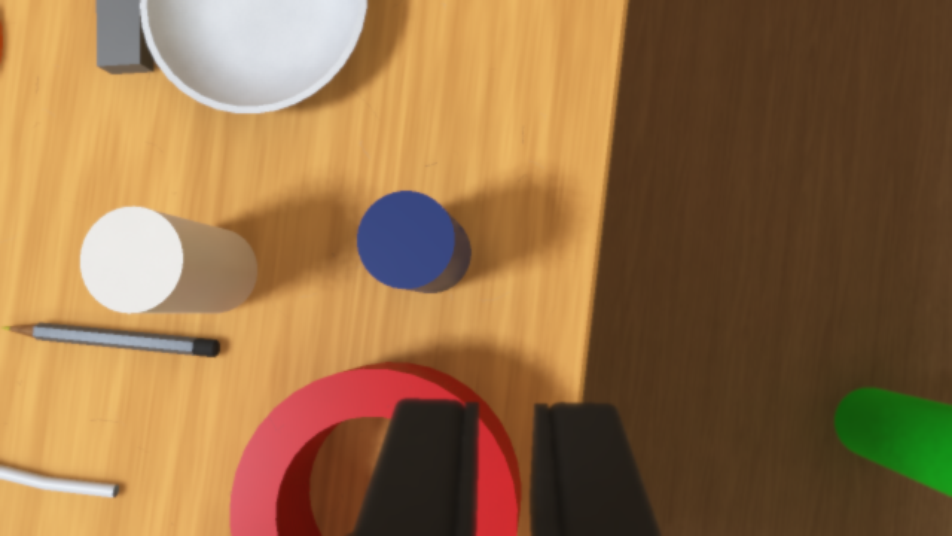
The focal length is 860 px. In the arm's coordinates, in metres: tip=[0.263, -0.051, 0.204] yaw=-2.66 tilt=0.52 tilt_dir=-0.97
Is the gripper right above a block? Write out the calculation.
Block: at (121, 37)
Where the gripper would land: (536, 353)
Offset right in the image ≈ -0.189 m
Offset up in the image ≈ 0.137 m
Image right, in the arm's axes = (cos(yaw), sin(yaw)) = (cos(-2.66), sin(-2.66)) = (-0.886, -0.463)
Image up, in the arm's axes = (-sin(yaw), cos(yaw)) = (0.463, -0.886)
Move = offset right * image right + offset up * image up = -0.189 * (-0.886, -0.463) + 0.137 * (0.463, -0.886) = (0.231, -0.034) m
Target = tip + move = (0.263, -0.051) + (0.231, -0.034) = (0.494, -0.085) m
Distance to move = sqrt(0.231^2 + (-0.034)^2) = 0.233 m
Lined up (within 0.02 m)? 0.233 >= 0.02, so no
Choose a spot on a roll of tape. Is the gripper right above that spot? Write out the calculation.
Roll of tape: at (354, 393)
Where the gripper would land: (536, 353)
Offset right in the image ≈ -0.070 m
Offset up in the image ≈ -0.015 m
Image right, in the arm's axes = (cos(yaw), sin(yaw)) = (cos(-2.66), sin(-2.66)) = (-0.886, -0.463)
Image up, in the arm's axes = (-sin(yaw), cos(yaw)) = (0.463, -0.886)
Move = offset right * image right + offset up * image up = -0.070 * (-0.886, -0.463) + (-0.015) * (0.463, -0.886) = (0.055, 0.046) m
Target = tip + move = (0.263, -0.051) + (0.055, 0.046) = (0.318, -0.005) m
Distance to move = sqrt(0.055^2 + 0.046^2) = 0.072 m
Lined up (within 0.02 m)? 0.072 >= 0.02, so no
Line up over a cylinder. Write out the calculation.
Cylinder: at (412, 243)
Where the gripper would land: (536, 353)
Offset right in the image ≈ -0.046 m
Offset up in the image ≈ 0.042 m
Image right, in the arm's axes = (cos(yaw), sin(yaw)) = (cos(-2.66), sin(-2.66)) = (-0.886, -0.463)
Image up, in the arm's axes = (-sin(yaw), cos(yaw)) = (0.463, -0.886)
Move = offset right * image right + offset up * image up = -0.046 * (-0.886, -0.463) + 0.042 * (0.463, -0.886) = (0.060, -0.016) m
Target = tip + move = (0.263, -0.051) + (0.060, -0.016) = (0.323, -0.067) m
Distance to move = sqrt(0.060^2 + (-0.016)^2) = 0.062 m
Lined up before moving (within 0.02 m)? 0.062 >= 0.02, so no
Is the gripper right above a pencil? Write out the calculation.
Pencil: at (119, 338)
Where the gripper would land: (536, 353)
Offset right in the image ≈ -0.187 m
Offset up in the image ≈ 0.002 m
Image right, in the arm's axes = (cos(yaw), sin(yaw)) = (cos(-2.66), sin(-2.66)) = (-0.886, -0.463)
Image up, in the arm's axes = (-sin(yaw), cos(yaw)) = (0.463, -0.886)
Move = offset right * image right + offset up * image up = -0.187 * (-0.886, -0.463) + 0.002 * (0.463, -0.886) = (0.167, 0.085) m
Target = tip + move = (0.263, -0.051) + (0.167, 0.085) = (0.430, 0.034) m
Distance to move = sqrt(0.167^2 + 0.085^2) = 0.187 m
Lined up (within 0.02 m)? 0.187 >= 0.02, so no
